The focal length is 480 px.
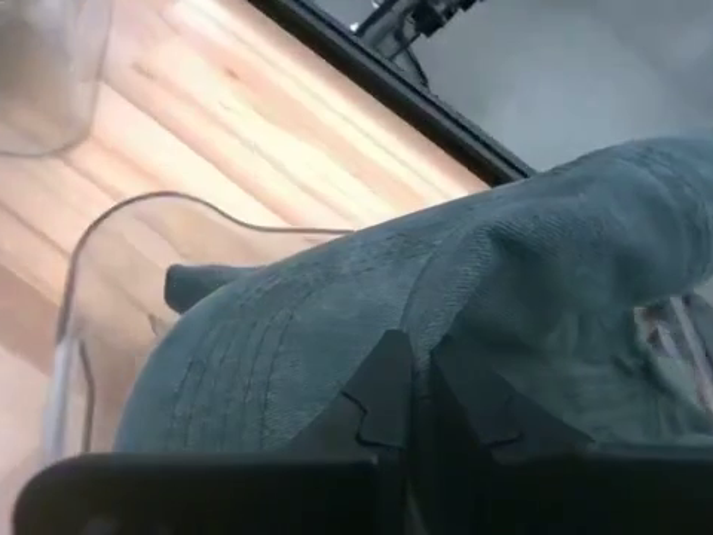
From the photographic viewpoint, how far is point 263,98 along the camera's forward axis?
338 mm

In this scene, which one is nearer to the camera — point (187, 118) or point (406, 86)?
point (187, 118)

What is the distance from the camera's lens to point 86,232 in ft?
0.865

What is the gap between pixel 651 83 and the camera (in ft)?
6.924

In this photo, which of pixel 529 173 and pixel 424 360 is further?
pixel 529 173

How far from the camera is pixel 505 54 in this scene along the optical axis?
6.122 ft

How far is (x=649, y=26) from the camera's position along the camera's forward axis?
2.311 m

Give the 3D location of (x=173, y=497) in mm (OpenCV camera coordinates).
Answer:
(-13, 17, 36)

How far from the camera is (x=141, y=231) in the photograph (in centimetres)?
27.4

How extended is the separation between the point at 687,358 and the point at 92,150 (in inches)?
16.50

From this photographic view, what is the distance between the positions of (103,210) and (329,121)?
161 millimetres

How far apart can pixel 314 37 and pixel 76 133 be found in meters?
0.180

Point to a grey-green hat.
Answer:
(522, 268)

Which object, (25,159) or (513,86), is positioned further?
(513,86)

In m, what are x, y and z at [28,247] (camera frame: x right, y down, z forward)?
(-0.168, -0.010, 0.252)

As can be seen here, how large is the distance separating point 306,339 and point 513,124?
5.830 feet

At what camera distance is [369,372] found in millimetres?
82

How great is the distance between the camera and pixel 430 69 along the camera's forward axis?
1.691 metres
